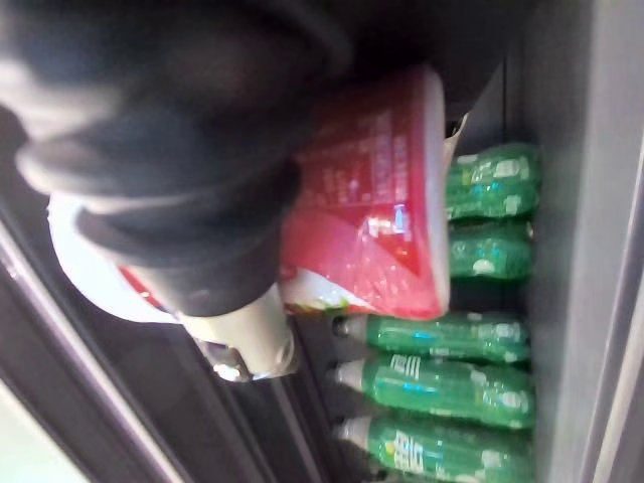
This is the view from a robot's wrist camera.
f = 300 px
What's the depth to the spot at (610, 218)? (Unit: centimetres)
It's about 12.9 centimetres away.

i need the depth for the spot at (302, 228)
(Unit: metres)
About 0.084 metres from the camera.

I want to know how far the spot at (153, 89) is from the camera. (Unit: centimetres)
4.1 centimetres.

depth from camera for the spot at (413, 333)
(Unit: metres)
It's roughly 0.340 metres from the lens.

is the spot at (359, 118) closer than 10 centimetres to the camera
yes

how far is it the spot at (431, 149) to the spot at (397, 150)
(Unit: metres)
Roughly 0.007 metres in a straight line.

